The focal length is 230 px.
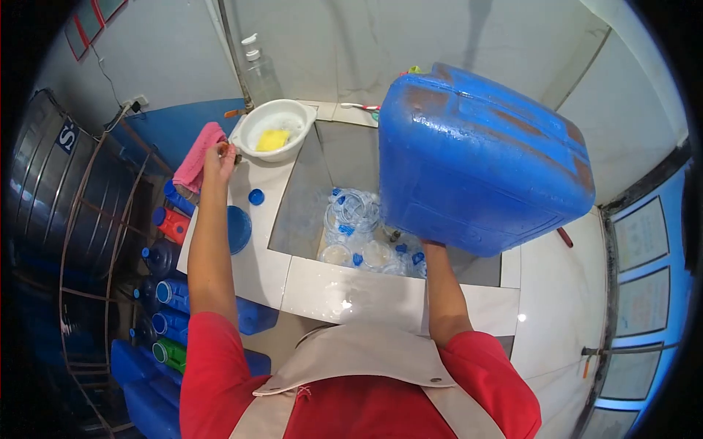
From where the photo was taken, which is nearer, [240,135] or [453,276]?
[453,276]

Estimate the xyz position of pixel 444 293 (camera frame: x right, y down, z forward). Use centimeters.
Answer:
(17.1, 14.5, 39.9)

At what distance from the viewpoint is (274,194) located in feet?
1.79

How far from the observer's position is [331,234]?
91.4 cm

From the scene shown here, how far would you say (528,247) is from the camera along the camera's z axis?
50.9cm

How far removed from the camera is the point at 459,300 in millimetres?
382

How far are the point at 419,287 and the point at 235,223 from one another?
462 mm

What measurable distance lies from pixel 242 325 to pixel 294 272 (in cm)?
64.9

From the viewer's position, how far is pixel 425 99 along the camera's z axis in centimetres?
21.3

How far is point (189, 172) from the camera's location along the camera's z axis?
1.239 feet

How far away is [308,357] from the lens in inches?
9.91

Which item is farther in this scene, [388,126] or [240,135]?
[240,135]

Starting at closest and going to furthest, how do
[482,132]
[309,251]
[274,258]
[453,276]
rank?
[482,132] → [453,276] → [274,258] → [309,251]

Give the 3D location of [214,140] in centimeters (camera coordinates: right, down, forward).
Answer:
(-32.8, -18.0, 42.1)

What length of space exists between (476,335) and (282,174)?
22.24 inches

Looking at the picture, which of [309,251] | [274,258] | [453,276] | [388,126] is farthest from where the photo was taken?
[309,251]

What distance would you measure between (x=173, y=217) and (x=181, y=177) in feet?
3.01

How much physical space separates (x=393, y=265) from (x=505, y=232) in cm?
59.6

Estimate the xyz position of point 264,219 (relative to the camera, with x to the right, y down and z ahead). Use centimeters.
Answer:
(-22.7, 0.0, 52.2)

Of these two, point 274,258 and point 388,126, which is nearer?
point 388,126

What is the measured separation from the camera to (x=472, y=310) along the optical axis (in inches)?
18.22

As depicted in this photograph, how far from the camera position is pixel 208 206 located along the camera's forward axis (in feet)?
1.06

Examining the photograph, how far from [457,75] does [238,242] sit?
0.53 m
